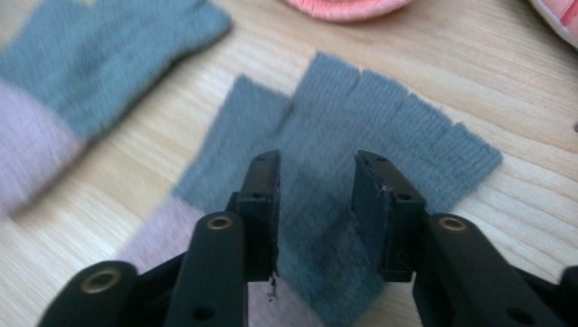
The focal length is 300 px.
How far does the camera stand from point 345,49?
0.16 m

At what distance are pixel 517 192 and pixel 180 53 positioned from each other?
17.5 cm

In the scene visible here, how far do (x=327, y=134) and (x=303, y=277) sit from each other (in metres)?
0.05

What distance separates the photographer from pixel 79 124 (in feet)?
0.46

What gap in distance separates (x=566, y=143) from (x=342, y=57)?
4.34 inches

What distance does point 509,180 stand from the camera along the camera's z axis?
0.422 feet

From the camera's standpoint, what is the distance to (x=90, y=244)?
13.1 cm

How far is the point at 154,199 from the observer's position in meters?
0.14

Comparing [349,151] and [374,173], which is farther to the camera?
[349,151]

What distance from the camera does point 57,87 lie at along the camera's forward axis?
0.15m

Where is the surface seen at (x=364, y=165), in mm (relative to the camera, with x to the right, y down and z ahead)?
(23, 1, 89)

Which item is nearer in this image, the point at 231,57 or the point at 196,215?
the point at 196,215

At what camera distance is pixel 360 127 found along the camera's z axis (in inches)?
4.62

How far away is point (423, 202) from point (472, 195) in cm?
6.5

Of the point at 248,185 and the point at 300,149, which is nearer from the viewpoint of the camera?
the point at 248,185

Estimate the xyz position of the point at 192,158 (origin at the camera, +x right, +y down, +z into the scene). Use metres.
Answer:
(-0.046, -0.002, 0.143)

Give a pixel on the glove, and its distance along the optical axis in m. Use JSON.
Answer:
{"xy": [409, 128], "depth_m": 0.114}

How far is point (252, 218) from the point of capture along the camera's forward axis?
0.237 feet
